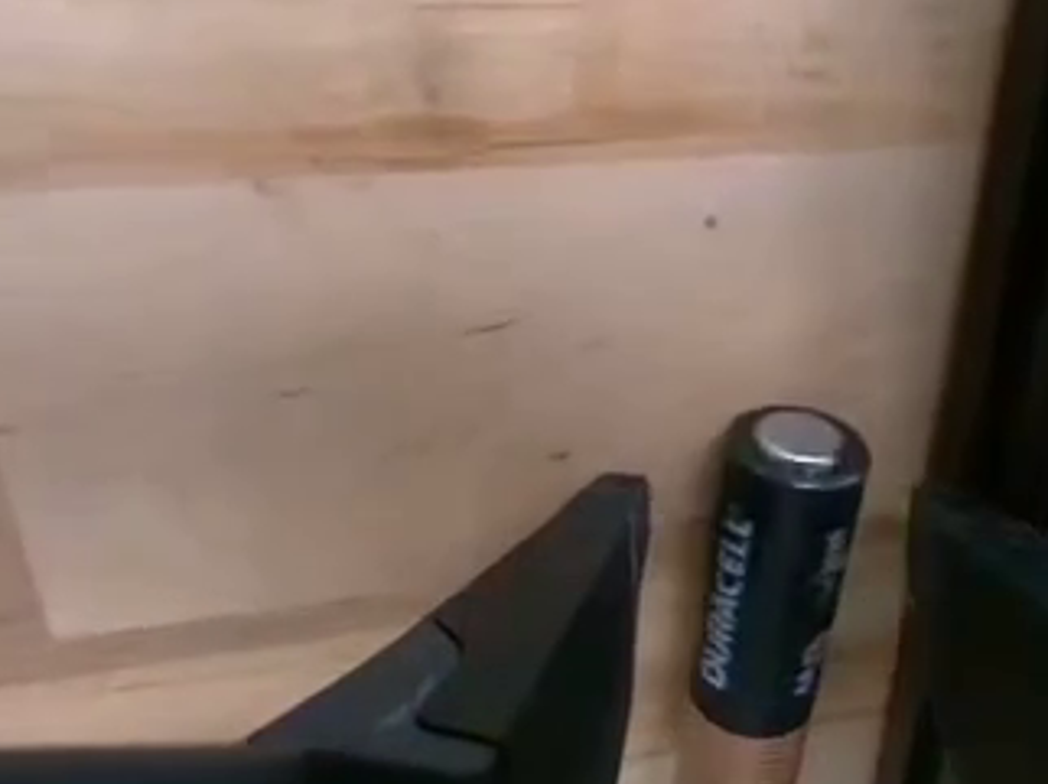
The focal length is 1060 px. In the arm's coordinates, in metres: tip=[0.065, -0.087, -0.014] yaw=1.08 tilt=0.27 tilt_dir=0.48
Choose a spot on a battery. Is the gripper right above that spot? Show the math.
Battery: at (789, 447)
Spot straight below the gripper: (784, 525)
Error right in the picture ≈ -0.002 m
Error up in the picture ≈ 0.014 m
Picture right, in the arm's axes = (cos(yaw), sin(yaw)) = (cos(1.08), sin(1.08)) = (0.471, 0.882)
Picture up, in the arm's axes = (-sin(yaw), cos(yaw)) = (-0.882, 0.471)
Move = error right × picture right + error up × picture up = -0.002 × (0.471, 0.882) + 0.014 × (-0.882, 0.471) = (-0.013, 0.005) m
New position = tip + move = (0.065, -0.087) + (-0.013, 0.005) = (0.052, -0.082) m
Length of the move = √((-0.013)² + 0.005²) = 0.014 m
Lined up (within 0.02 m)? 0.014 < 0.02, so yes
